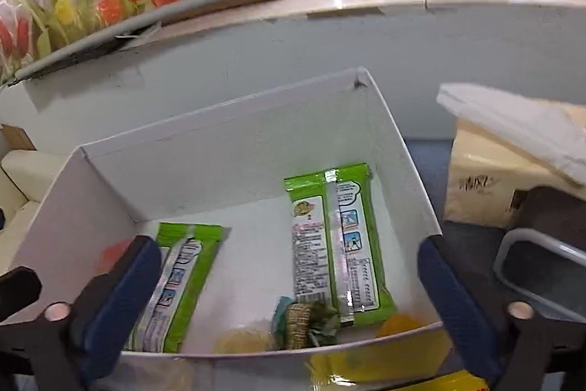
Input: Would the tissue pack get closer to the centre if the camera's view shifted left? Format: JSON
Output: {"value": "no"}
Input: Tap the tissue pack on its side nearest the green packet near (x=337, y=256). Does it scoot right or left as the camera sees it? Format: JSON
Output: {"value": "right"}
